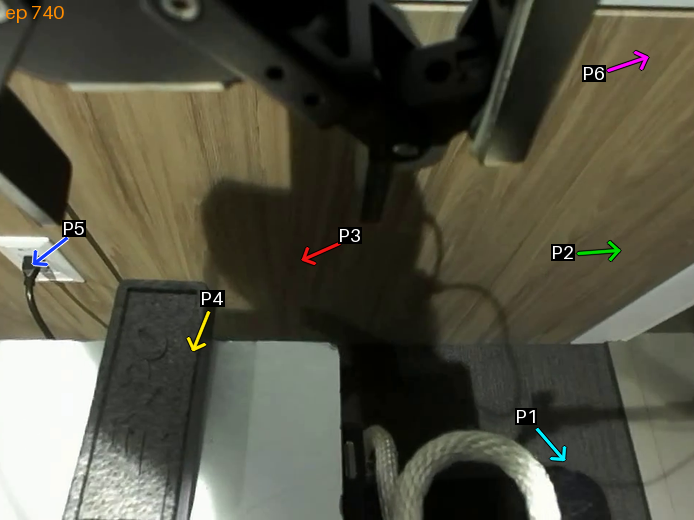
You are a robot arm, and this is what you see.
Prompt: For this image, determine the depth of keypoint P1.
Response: ~1197 millimeters

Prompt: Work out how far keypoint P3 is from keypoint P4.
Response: ~546 millimeters

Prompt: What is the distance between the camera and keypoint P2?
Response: ~858 millimeters

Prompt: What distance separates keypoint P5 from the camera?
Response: ~732 millimeters

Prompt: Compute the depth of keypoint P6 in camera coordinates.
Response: ~499 millimeters

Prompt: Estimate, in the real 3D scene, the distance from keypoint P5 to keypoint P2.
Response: ~877 millimeters

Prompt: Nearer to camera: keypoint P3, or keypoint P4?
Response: keypoint P4

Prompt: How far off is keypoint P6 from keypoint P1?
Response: ~952 millimeters

